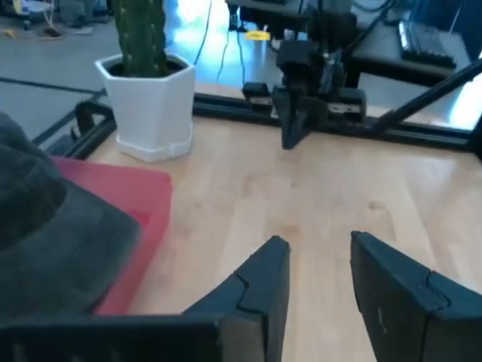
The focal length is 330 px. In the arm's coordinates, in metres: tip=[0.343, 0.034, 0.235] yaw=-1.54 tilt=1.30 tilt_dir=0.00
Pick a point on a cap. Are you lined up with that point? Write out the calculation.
Cap: at (23, 231)
Spot straight below the gripper: below the picture
Offset right in the picture: about -0.208 m
Offset up in the picture: about 0.106 m
Picture right, in the arm's axes = (cos(yaw), sin(yaw)) = (cos(-1.54), sin(-1.54)) = (0.031, -1.000)
Picture up, in the arm's axes = (-sin(yaw), cos(yaw)) = (1.000, 0.031)
Move = offset right * picture right + offset up * picture up = -0.208 * (0.031, -1.000) + 0.106 * (1.000, 0.031) = (0.100, 0.211) m
New position = tip + move = (0.343, 0.034) + (0.100, 0.211) = (0.443, 0.245) m
Length of the move = sqrt(0.100^2 + 0.211^2) = 0.233 m
Lined up (within 0.02 m)? 0.233 >= 0.02, so no
